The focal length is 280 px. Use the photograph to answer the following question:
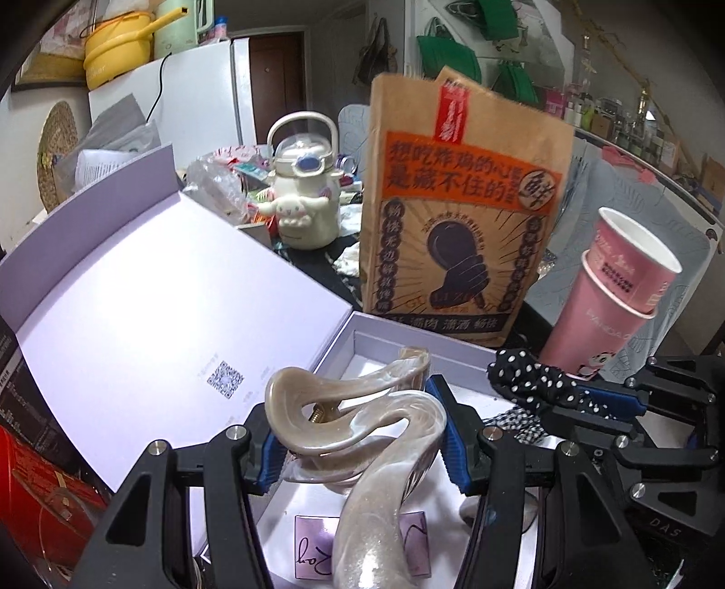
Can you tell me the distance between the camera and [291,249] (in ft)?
1.334

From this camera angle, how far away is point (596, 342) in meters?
0.165

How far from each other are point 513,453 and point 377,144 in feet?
0.543

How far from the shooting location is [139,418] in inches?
4.68

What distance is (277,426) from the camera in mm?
76

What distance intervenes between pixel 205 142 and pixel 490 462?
2.969 ft

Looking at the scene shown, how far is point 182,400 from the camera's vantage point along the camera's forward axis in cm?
13.9

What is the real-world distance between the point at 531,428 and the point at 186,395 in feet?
0.833

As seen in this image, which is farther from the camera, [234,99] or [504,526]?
[234,99]

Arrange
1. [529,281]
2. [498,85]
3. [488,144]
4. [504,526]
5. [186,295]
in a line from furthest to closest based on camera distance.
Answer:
[498,85] > [529,281] > [186,295] > [488,144] > [504,526]

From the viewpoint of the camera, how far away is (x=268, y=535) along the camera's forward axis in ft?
0.472

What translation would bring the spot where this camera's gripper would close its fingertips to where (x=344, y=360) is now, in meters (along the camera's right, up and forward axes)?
(-0.015, -0.013, 0.112)

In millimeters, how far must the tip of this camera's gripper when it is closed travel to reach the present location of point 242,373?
85

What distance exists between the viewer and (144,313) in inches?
6.03

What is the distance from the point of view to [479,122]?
0.134 metres

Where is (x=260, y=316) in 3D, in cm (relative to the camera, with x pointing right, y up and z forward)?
(-7.4, -0.7, 19.3)

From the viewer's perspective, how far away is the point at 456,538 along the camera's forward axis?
0.143 metres

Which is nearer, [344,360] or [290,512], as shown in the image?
[290,512]

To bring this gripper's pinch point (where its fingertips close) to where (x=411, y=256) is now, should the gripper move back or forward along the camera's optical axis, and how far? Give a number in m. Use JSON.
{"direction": "forward", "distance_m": 0.074}

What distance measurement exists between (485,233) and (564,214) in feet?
4.826

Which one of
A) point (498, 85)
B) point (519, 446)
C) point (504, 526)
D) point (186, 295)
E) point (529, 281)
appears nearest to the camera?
point (504, 526)

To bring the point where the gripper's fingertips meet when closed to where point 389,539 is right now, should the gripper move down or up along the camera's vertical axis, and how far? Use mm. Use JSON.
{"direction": "down", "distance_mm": 19}

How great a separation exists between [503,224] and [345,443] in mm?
185

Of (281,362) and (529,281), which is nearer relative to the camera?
(281,362)

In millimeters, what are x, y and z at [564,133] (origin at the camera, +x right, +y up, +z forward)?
(144, 122, 128)

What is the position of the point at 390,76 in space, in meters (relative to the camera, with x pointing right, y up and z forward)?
(0.016, 0.129, 0.116)

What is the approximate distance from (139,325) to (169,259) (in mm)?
63
